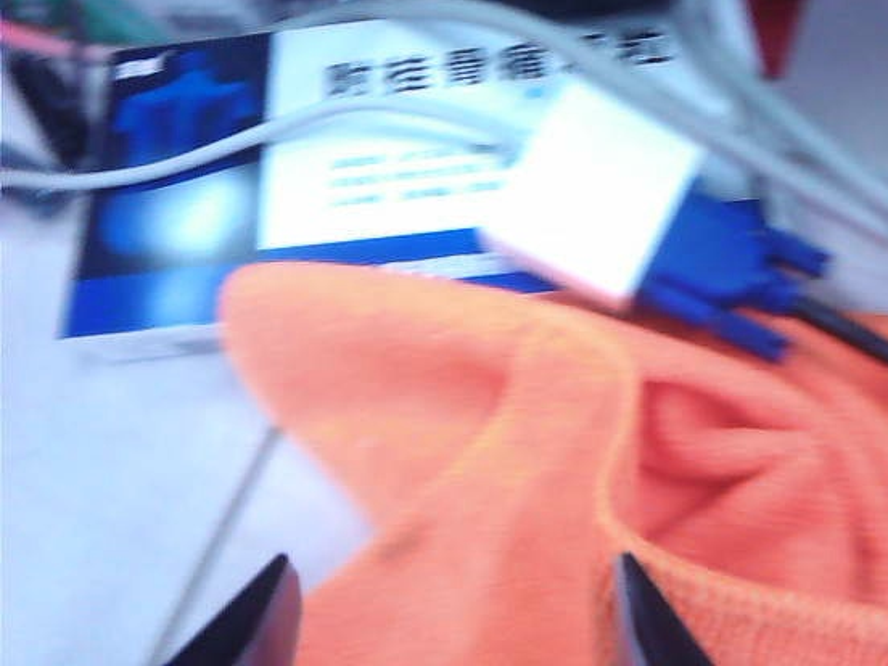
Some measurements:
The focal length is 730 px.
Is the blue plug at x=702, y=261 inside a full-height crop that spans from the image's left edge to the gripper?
No.
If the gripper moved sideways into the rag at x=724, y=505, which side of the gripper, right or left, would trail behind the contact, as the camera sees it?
Left.
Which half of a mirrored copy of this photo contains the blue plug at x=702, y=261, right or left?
Left.
